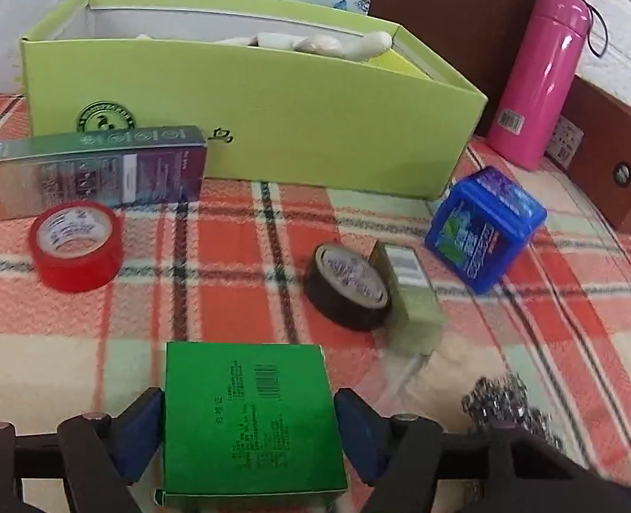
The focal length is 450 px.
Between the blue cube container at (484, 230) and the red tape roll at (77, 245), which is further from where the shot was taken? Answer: blue cube container
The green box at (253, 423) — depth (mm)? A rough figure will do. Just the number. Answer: 129
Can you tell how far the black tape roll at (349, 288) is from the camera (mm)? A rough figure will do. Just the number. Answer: 209
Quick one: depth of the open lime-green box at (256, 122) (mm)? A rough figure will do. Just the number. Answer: 250
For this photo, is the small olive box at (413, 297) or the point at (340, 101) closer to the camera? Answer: small olive box at (413, 297)
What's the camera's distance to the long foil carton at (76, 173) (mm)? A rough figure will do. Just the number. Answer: 205
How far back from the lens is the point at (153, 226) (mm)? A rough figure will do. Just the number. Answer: 227
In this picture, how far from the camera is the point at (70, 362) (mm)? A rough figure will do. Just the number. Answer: 158
